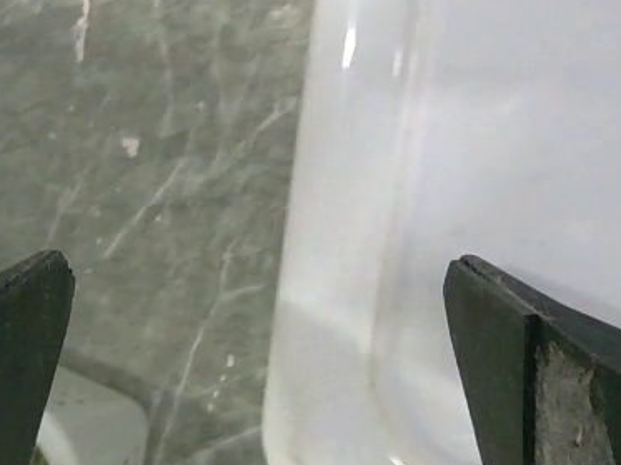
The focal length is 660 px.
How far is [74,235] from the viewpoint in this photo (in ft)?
1.31

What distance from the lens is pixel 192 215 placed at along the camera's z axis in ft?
1.19

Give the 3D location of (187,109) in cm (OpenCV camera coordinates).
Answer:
(-6.9, -6.9, 35.9)

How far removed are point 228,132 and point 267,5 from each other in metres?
0.07

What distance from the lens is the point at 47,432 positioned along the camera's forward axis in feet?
0.91

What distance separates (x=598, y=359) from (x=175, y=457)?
0.33m

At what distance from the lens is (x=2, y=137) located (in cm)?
41.9

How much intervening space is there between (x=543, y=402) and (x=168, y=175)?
294 millimetres

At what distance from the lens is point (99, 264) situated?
1.289 feet

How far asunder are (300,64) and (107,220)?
15.2 cm

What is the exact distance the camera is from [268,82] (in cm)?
33.7

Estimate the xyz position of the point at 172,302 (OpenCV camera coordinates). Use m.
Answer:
(-0.079, 0.039, 0.372)

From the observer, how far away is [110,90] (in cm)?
38.0

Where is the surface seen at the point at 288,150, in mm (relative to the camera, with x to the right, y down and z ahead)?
(-11, -42, 336)

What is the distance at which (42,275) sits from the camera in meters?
0.13

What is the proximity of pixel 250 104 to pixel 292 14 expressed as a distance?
5.1cm

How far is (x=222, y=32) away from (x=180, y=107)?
4.8 cm

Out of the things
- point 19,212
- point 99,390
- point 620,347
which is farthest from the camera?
point 19,212

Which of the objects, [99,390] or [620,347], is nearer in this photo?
[620,347]

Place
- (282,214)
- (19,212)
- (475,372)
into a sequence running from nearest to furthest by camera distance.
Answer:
(475,372) < (282,214) < (19,212)

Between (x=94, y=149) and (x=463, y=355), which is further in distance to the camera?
(x=94, y=149)

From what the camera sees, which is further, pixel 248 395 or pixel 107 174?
pixel 107 174

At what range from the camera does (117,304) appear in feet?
1.28
